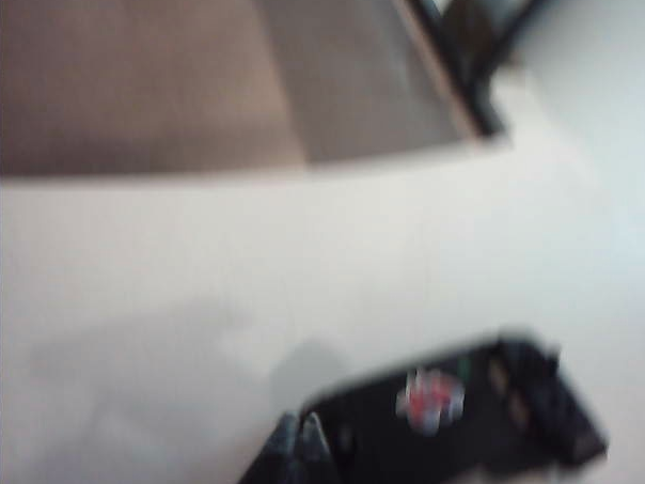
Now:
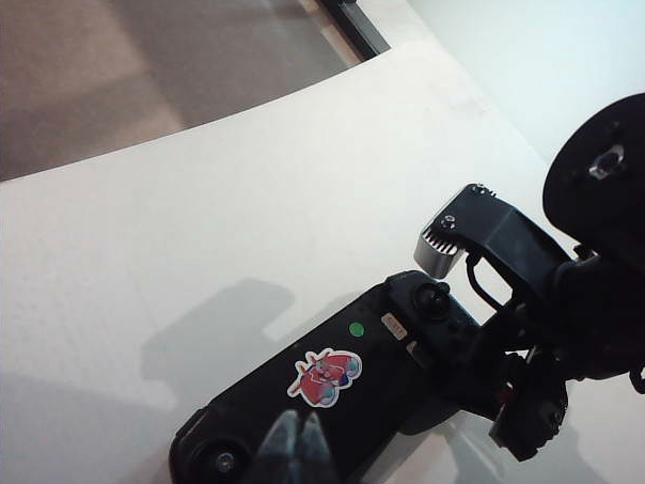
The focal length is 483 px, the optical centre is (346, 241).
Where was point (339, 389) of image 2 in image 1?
[439, 422]
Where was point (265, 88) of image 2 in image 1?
[388, 145]
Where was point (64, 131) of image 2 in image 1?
[212, 155]
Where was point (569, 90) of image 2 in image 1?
out of view
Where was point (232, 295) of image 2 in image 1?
[358, 318]
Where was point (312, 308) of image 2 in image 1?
[423, 346]
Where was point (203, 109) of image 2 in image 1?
[330, 155]
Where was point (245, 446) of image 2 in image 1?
[357, 444]
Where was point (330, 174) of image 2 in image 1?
[456, 233]
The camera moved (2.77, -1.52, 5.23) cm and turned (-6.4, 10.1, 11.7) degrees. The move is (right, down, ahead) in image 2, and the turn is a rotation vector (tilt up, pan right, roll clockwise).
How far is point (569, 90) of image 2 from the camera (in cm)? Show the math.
Match in image 1: out of view, so can't triangulate
Depth ≈ 121.1 cm
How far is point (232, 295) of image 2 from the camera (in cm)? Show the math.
Match in image 1: (358, 318)
Lens distortion: small
Corrected for the turn = (358, 318) rotated by (6.4, -10.1, -11.7) degrees = (283, 269)
Parallax in x = 283 - 232 = 51 px
Pixels from centre = 283 - 346 = -63 px
Depth = (focal length * move right - pixels from centre * move ahead) / parallax = (483 * 2.77 - (-63) * 5.23) / 51 = (1337.91 - (-329.49)) / 51 = 1667.4 / 51 = 32.7 cm
